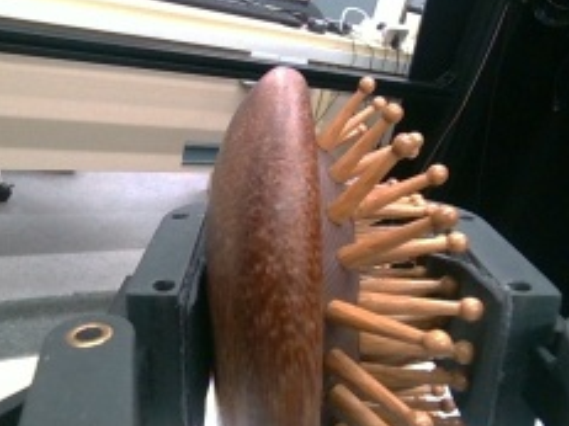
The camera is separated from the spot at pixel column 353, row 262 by 0.095 metres.
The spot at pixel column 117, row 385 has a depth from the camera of 0.062 metres.
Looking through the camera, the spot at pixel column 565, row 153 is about 1.300 metres away.
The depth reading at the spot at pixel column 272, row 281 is 0.072 metres.
